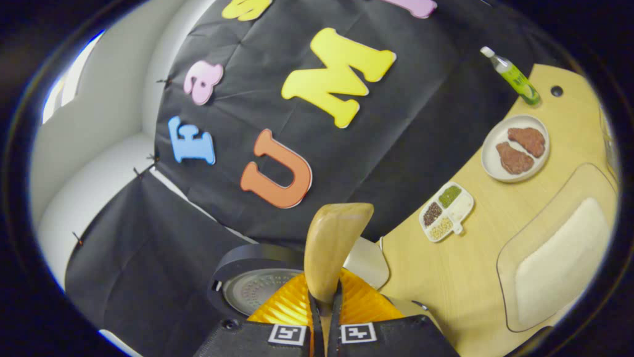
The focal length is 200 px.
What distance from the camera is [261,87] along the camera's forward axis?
66.2 cm

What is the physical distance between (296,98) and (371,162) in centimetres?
37.0

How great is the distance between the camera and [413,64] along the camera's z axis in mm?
479

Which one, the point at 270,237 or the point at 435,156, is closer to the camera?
the point at 435,156

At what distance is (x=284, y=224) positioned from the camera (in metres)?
0.84

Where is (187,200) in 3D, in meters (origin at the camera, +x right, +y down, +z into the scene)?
(-0.726, 0.123, 0.924)

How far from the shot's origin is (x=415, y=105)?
1.781 feet

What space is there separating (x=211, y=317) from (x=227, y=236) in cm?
48.1

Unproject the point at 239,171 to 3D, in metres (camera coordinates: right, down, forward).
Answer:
(-0.338, -0.037, 0.818)

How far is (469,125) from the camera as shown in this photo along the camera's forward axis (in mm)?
501

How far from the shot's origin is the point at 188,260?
702 millimetres

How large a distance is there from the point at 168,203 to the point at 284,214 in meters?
0.67

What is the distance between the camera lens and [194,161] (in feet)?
2.80

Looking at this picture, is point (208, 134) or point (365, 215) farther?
point (208, 134)

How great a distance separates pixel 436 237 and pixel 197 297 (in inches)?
37.88

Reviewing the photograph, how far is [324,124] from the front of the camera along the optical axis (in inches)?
26.13

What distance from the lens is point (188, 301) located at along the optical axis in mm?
561

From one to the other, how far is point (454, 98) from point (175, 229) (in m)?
1.33

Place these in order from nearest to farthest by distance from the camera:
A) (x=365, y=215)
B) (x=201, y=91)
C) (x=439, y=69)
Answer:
1. (x=365, y=215)
2. (x=439, y=69)
3. (x=201, y=91)

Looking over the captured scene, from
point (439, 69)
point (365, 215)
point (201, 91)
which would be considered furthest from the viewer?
point (201, 91)

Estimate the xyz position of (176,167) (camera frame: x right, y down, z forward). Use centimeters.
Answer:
(-78.9, -8.6, 89.9)

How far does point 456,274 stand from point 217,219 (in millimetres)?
1036

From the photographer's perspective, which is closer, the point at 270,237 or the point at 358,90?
the point at 358,90
